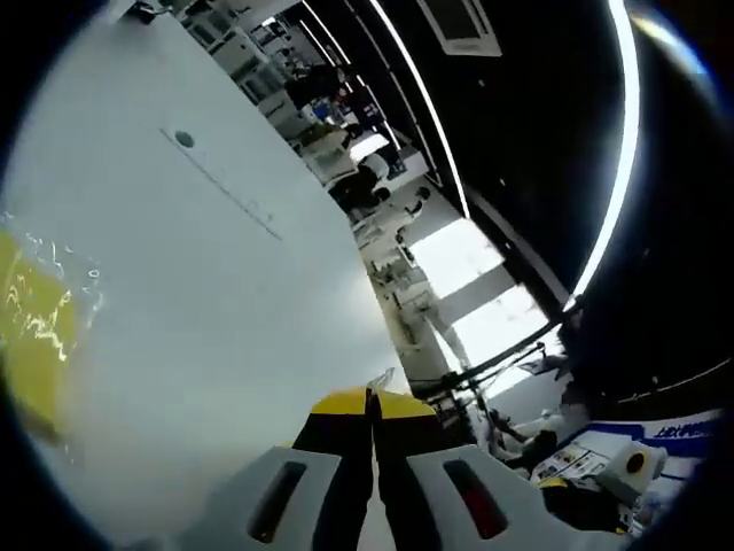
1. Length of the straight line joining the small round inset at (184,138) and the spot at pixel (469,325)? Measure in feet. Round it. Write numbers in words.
Sixteen feet
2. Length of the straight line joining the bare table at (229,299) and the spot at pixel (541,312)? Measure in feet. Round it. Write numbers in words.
Seventeen feet
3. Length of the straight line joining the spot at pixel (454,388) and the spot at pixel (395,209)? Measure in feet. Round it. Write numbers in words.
Ten feet
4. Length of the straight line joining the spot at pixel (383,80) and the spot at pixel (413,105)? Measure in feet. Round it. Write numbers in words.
Four feet
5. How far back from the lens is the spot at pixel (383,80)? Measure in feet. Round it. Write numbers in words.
Fifteen feet
